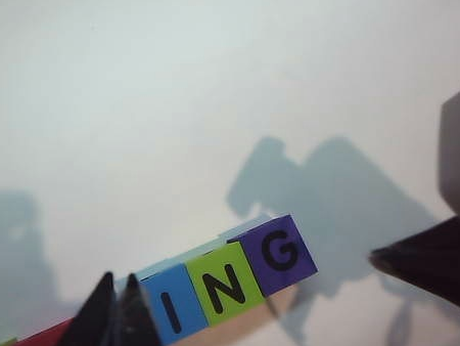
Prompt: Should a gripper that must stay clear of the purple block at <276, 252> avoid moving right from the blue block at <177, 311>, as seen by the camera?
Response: yes

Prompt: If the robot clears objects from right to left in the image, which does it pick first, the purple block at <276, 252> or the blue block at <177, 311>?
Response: the purple block

